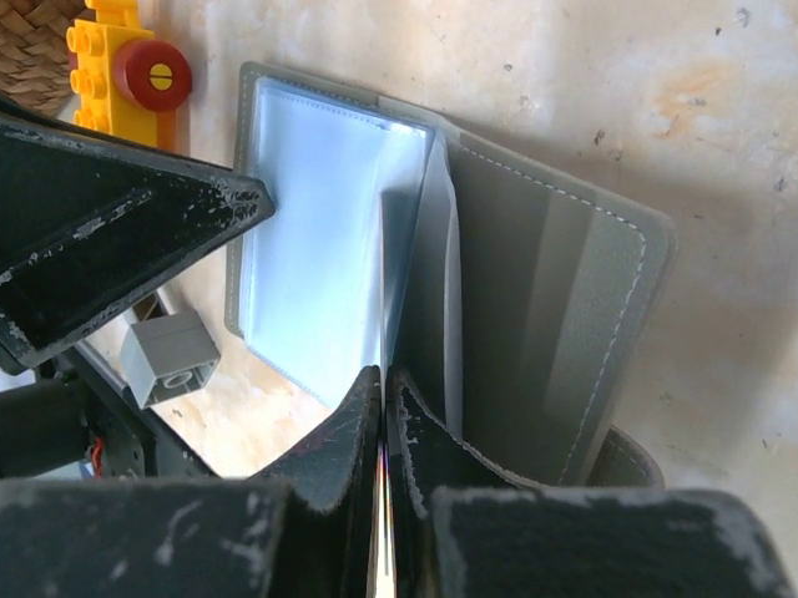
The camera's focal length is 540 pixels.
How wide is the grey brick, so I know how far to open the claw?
4.5 centimeters.

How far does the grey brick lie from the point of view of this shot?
24.3 centimeters.

